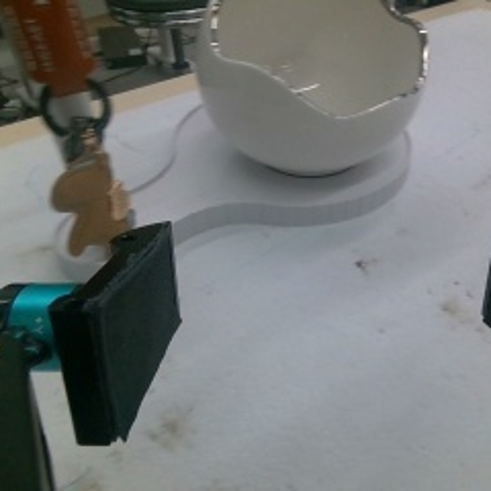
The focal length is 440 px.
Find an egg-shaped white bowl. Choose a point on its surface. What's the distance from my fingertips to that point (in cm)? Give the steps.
Where the fingertips would meet: at (333, 270), depth ~ 11.2 cm
Egg-shaped white bowl: at (311, 66), depth ~ 31.0 cm
Ahead = object depth - fingertip depth = 31.0 - 11.2 = 19.8 cm
Right of the fingertips ~ 0.4 cm
Down from the fingertips ~ -13.2 cm
Straight-line distance = sqrt(ahead**2 + right**2 + down**2) = sqrt(19.8**2 + 0.4**2 + (-13.2)**2) = 23.8 cm
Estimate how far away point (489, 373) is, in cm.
19.8
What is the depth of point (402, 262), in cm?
24.7
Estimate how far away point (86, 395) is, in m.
0.07
